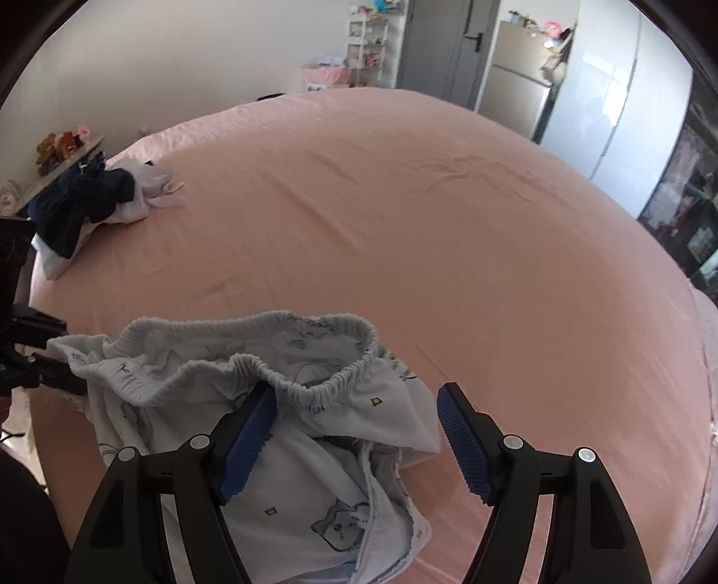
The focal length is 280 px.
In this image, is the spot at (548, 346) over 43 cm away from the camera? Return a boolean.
False

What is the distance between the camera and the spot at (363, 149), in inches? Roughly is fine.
14 in or so.

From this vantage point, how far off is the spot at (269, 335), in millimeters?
Maybe 138 mm.

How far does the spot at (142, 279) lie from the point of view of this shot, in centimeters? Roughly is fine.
The depth is 19 cm.

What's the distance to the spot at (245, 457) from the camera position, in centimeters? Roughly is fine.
It's about 7 cm away.

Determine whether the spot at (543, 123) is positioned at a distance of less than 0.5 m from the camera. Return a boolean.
False

